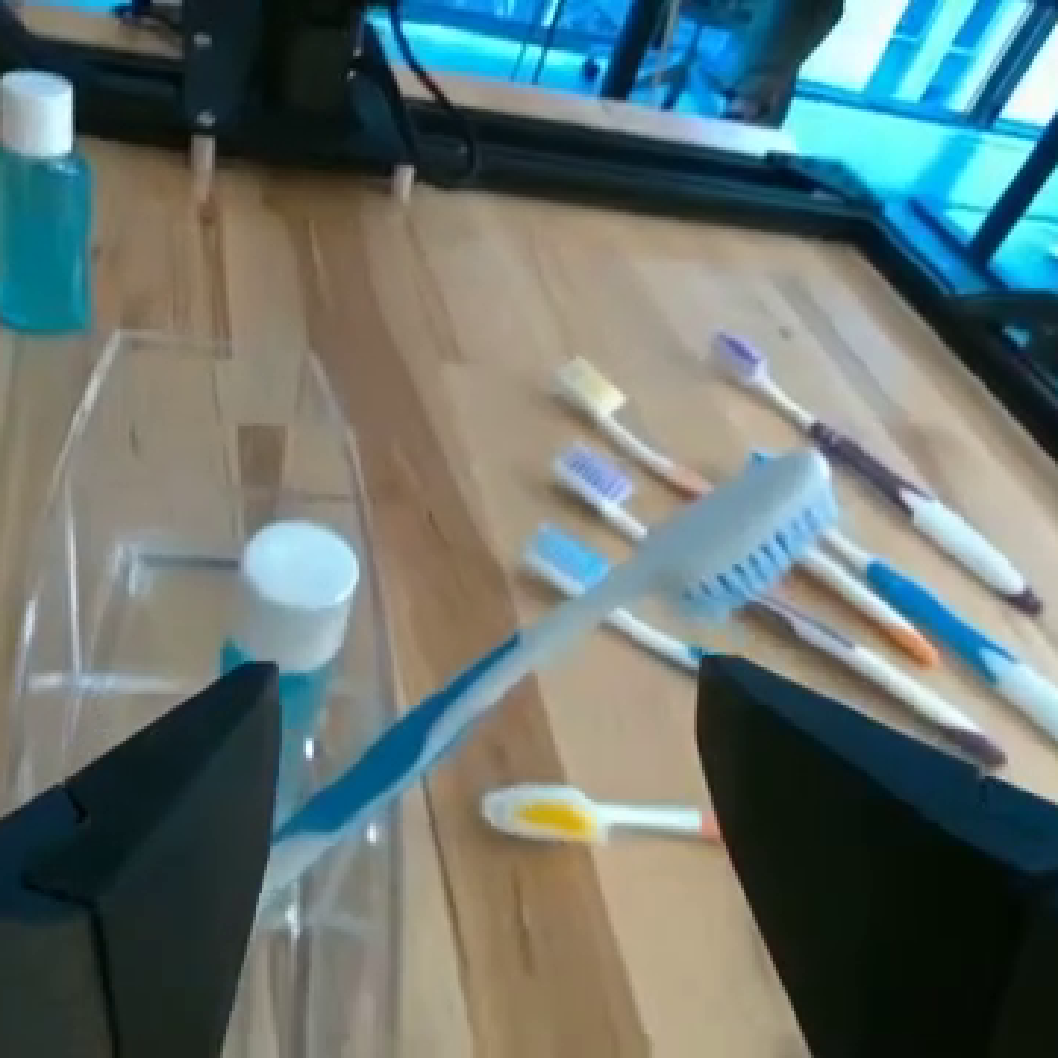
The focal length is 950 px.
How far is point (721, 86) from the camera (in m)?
2.718
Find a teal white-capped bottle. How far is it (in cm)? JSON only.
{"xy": [289, 630], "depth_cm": 18.0}
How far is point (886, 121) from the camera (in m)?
3.566
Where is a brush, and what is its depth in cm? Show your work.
Position in the image: (936, 518)
Edges: (716, 340), (1040, 608)
Apparent size = √((1040 − 716)² + (608 − 340)²) = 420 px
Real size ≈ 18.0 cm
Distance = focal length × real size / apparent size = 950 × 18.0 / 420 = 40.7 cm
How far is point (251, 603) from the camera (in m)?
0.180
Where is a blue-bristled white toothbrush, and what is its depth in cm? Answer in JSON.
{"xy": [721, 553], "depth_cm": 14.4}
